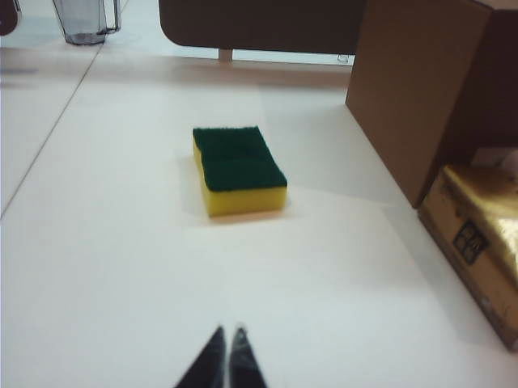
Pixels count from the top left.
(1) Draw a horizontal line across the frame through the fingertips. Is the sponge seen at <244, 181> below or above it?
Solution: Above.
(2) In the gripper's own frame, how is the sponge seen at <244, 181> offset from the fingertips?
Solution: Left 11 millimetres, down 61 millimetres and forward 212 millimetres.
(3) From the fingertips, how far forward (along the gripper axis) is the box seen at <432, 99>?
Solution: 253 millimetres.
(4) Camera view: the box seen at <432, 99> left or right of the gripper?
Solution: Right.
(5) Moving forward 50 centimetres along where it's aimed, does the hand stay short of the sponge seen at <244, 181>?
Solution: No.
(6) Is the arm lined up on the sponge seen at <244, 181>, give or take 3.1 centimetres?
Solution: No.
